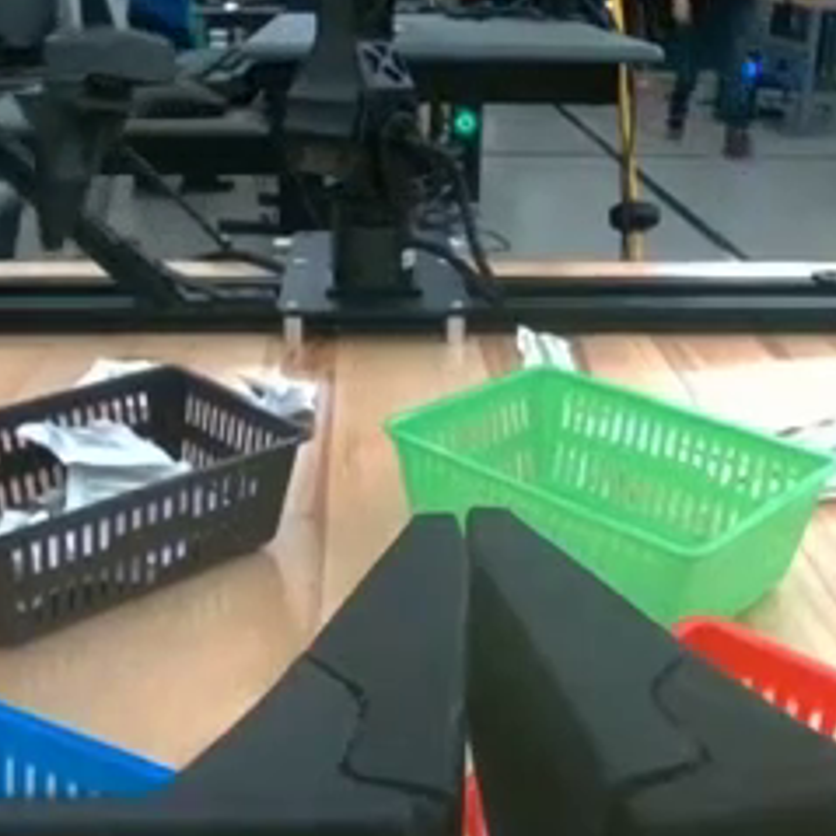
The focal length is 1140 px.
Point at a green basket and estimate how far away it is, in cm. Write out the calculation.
Pixel: (662, 491)
Endpoints: (389, 422), (791, 554)
Size in the image = sqrt((791 - 389)^2 + (554 - 422)^2) = 423 px
True size ≈ 17.0 cm
Depth = focal length * true size / size in the image = 1140 * 17.0 / 423 = 45.8 cm
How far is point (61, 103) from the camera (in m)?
0.50
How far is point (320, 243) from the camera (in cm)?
88.8
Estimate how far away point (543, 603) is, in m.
0.08
